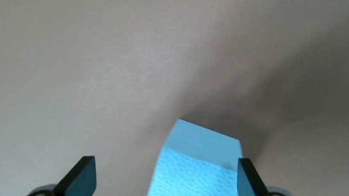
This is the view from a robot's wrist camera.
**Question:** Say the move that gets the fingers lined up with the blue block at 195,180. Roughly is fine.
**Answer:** 0.02 metres to the right and 0.01 metres down

